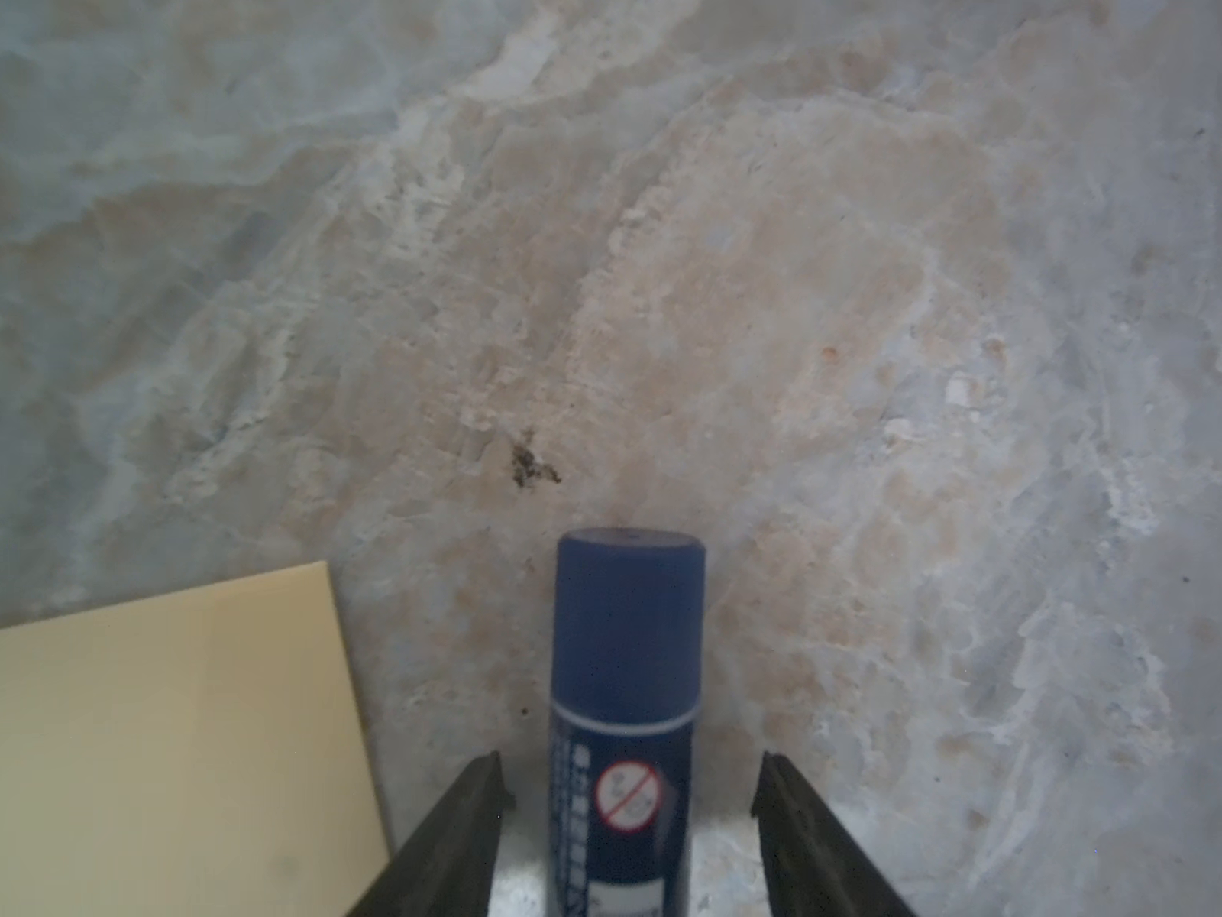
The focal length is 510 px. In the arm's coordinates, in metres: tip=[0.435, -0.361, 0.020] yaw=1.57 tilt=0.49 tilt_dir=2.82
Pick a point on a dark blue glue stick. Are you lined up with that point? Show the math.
Dark blue glue stick: at (632, 848)
Going straight down, the gripper lands at: (626, 784)
Offset right in the image ≈ -0.002 m
Offset up in the image ≈ 0.001 m
Image right, in the arm's axes = (cos(yaw), sin(yaw)) = (cos(1.57), sin(1.57)) = (0.001, 1.000)
Image up, in the arm's axes = (-sin(yaw), cos(yaw)) = (-1.000, 0.001)
Move = offset right × image right + offset up × image up = -0.002 × (0.001, 1.000) + 0.001 × (-1.000, 0.001) = (-0.001, -0.002) m
Target = tip + move = (0.435, -0.361) + (-0.001, -0.002) = (0.434, -0.363) m
Length of the move = √((-0.001)² + (-0.002)²) = 0.002 m
Lined up (within 0.02 m)? 0.002 < 0.02, so yes
